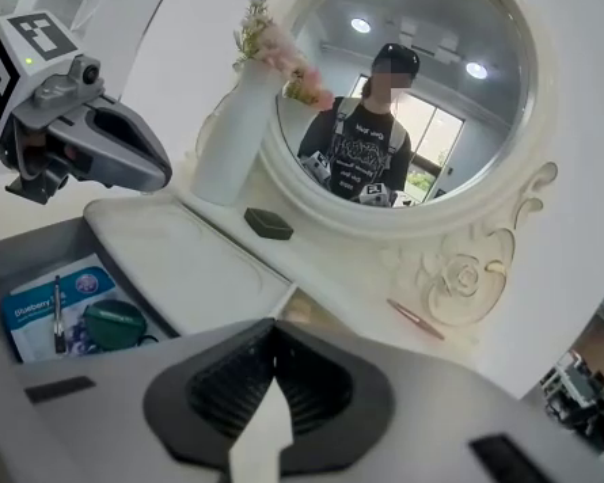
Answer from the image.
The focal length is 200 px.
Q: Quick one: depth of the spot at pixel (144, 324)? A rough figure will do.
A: ~6 inches.
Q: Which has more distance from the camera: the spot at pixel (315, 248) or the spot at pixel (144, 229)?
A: The spot at pixel (315, 248).
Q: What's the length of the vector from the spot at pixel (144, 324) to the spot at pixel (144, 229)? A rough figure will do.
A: ~4 inches.
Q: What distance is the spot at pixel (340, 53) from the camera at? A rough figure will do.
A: ~133 inches.
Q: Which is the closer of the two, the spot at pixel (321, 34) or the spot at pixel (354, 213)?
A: The spot at pixel (354, 213).
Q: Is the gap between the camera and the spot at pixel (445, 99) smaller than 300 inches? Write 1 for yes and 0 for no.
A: 1
